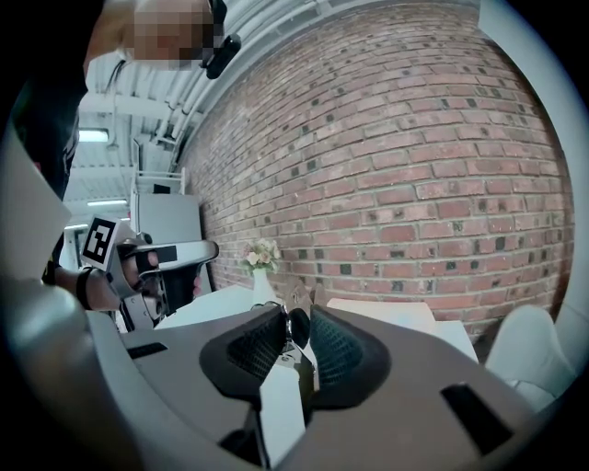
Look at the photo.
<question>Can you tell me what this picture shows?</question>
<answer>A fisheye view past a gripper's dark jaws shows a person holding another handheld device beside a brick wall, with white tables and a vase of flowers nearby.</answer>
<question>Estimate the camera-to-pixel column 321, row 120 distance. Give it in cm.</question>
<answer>47.8 cm.</answer>
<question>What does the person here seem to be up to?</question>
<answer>Operating handheld grippers, exact task unclear.</answer>
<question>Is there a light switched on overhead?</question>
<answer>Yes, on the left side.</answer>
